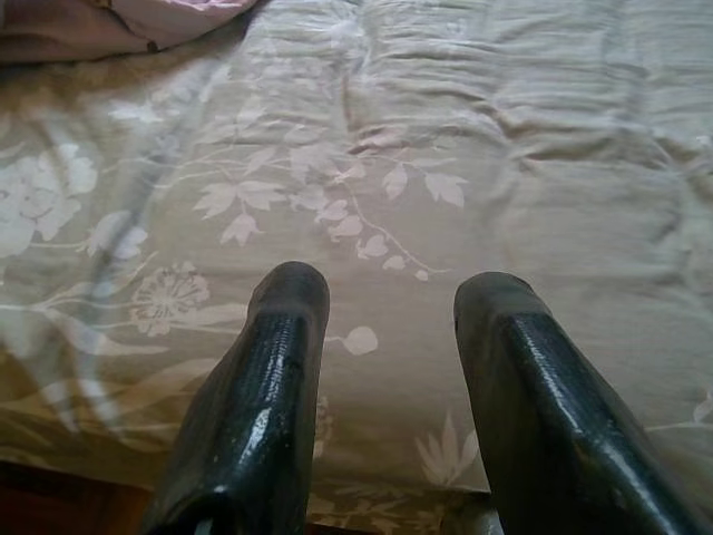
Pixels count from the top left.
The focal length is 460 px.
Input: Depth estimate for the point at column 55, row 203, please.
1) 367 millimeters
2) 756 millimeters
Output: 1
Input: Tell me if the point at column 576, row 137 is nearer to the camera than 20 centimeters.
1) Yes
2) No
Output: 2
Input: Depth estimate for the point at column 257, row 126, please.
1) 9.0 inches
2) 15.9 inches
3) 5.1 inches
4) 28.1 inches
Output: 2
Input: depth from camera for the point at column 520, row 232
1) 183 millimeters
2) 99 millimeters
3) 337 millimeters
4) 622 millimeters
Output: 3
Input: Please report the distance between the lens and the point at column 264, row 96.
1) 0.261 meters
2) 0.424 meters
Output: 2
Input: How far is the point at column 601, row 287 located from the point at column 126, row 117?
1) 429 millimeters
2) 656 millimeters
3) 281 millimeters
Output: 1
